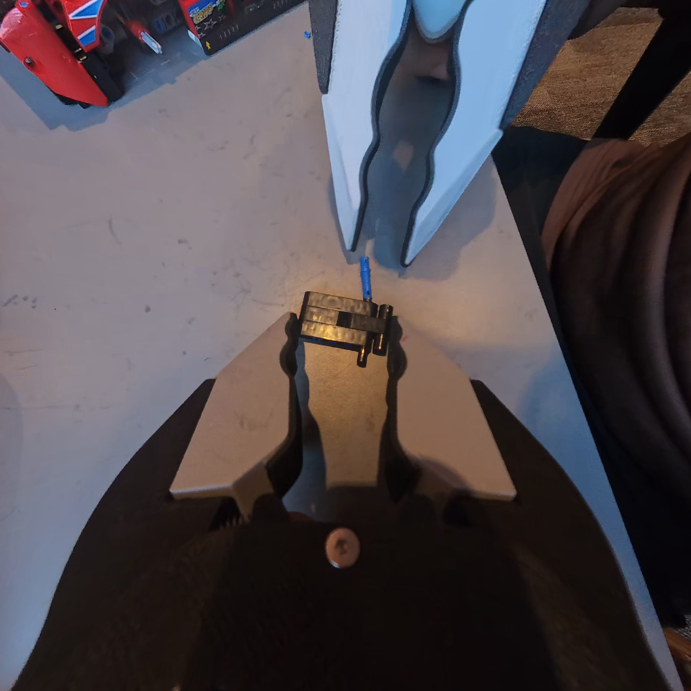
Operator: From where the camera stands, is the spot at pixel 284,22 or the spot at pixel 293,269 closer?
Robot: Of the spot at pixel 284,22 and the spot at pixel 293,269, the shallower in depth is the spot at pixel 293,269.
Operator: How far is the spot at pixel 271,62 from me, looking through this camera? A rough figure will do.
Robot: The distance from the camera to the spot at pixel 271,62 comes out to 8 inches.
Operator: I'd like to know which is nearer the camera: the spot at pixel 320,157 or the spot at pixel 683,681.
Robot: Weighing the spot at pixel 320,157 against the spot at pixel 683,681 for camera distance, the nearer is the spot at pixel 320,157.
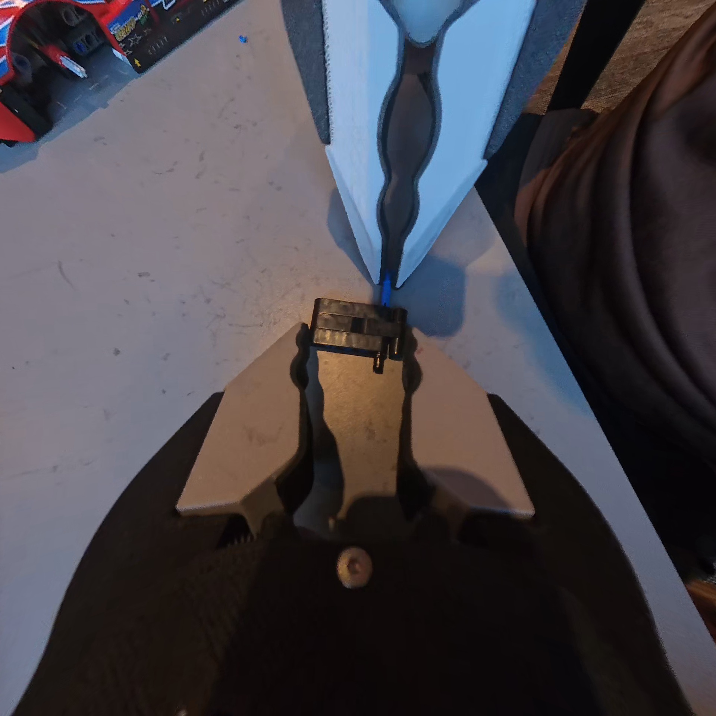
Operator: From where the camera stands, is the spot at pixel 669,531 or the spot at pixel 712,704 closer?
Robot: Of the spot at pixel 669,531 and the spot at pixel 712,704, the shallower in depth is the spot at pixel 712,704.
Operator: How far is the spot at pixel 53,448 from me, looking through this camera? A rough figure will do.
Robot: The distance from the camera to the spot at pixel 53,448 comes out to 5 inches.
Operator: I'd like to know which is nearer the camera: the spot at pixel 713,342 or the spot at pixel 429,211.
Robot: Weighing the spot at pixel 713,342 against the spot at pixel 429,211 for camera distance, the nearer is the spot at pixel 429,211.
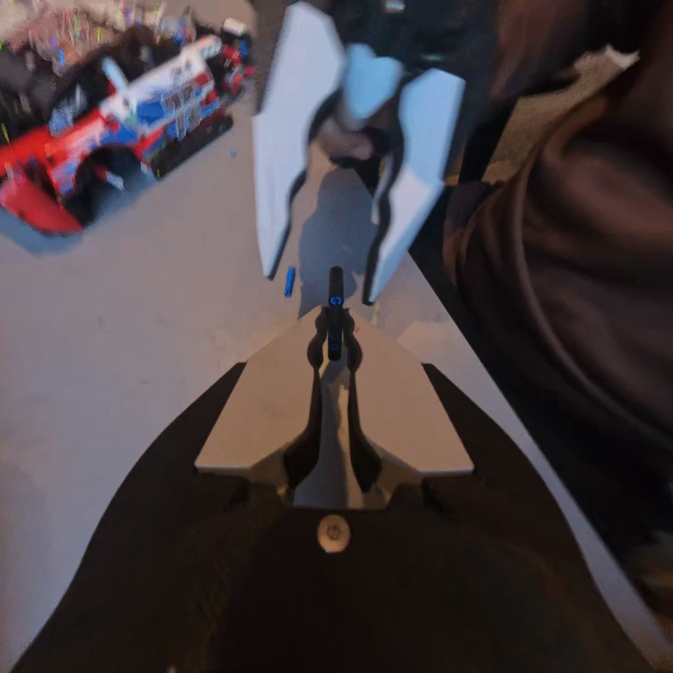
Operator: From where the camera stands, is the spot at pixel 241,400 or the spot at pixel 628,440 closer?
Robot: Of the spot at pixel 241,400 and the spot at pixel 628,440, the shallower in depth is the spot at pixel 241,400.
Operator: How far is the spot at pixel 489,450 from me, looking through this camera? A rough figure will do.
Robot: The distance from the camera to the spot at pixel 489,450 comes out to 3 inches.
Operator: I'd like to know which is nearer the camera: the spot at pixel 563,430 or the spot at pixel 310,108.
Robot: Weighing the spot at pixel 563,430 against the spot at pixel 310,108 for camera distance, the nearer is the spot at pixel 310,108.
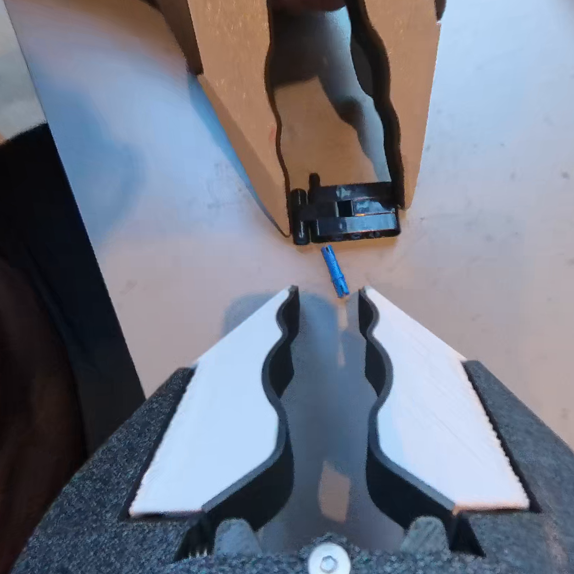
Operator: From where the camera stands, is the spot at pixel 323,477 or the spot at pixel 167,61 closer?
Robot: Of the spot at pixel 323,477 and the spot at pixel 167,61, the shallower in depth is the spot at pixel 323,477.
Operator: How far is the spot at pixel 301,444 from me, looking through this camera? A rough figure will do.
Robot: The distance from the camera to the spot at pixel 301,444 comes out to 6 inches.
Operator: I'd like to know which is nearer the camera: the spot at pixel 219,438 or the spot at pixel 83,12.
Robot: Weighing the spot at pixel 219,438 against the spot at pixel 83,12 for camera distance, the nearer is the spot at pixel 219,438.
